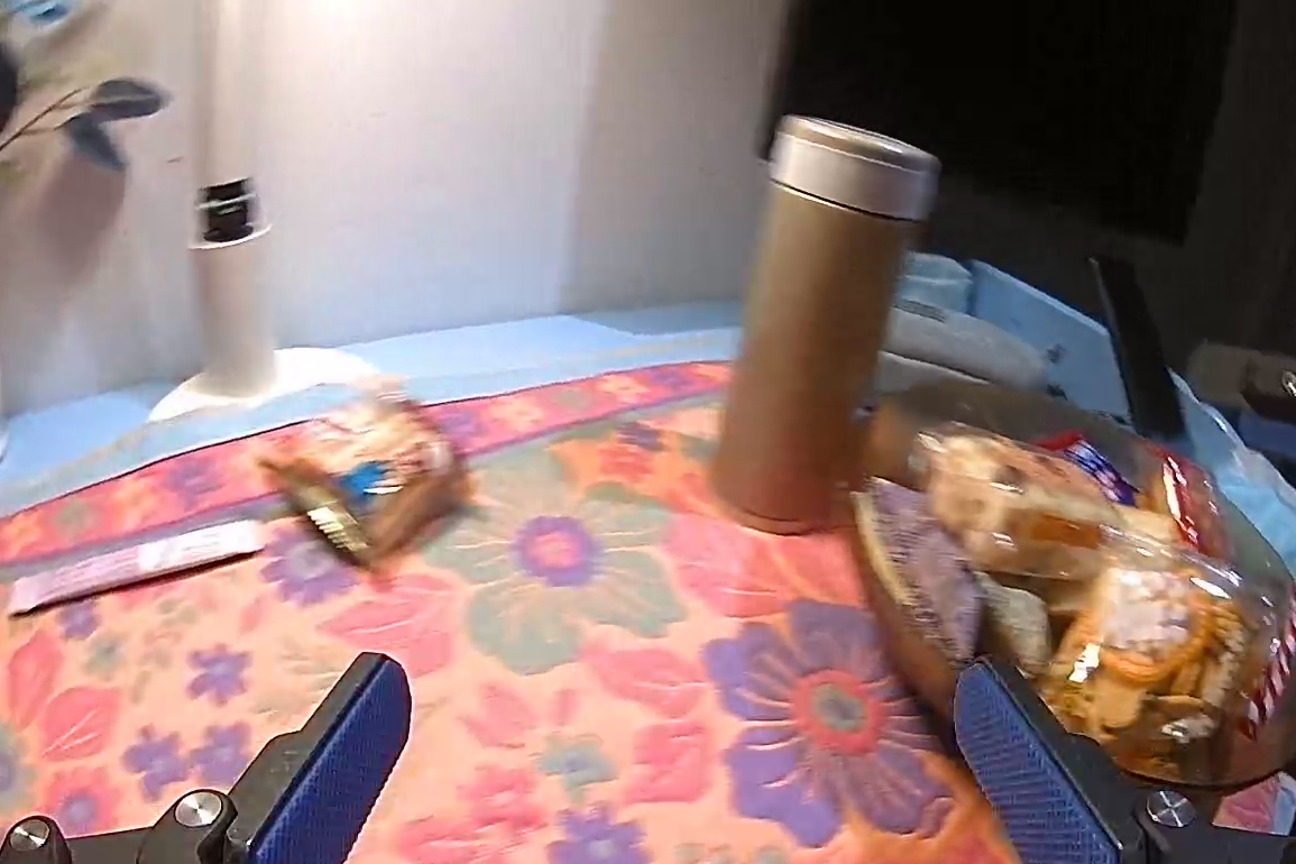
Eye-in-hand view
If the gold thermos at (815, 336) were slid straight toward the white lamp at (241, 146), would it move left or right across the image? left
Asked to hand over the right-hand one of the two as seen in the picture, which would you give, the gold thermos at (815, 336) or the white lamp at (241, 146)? the gold thermos
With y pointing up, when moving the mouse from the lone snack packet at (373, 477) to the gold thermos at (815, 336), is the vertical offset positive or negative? positive
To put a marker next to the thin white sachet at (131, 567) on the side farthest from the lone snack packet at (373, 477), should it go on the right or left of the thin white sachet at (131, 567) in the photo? left
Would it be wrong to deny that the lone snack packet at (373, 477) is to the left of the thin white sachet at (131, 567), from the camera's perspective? no
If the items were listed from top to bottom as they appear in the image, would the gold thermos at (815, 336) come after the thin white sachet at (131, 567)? no
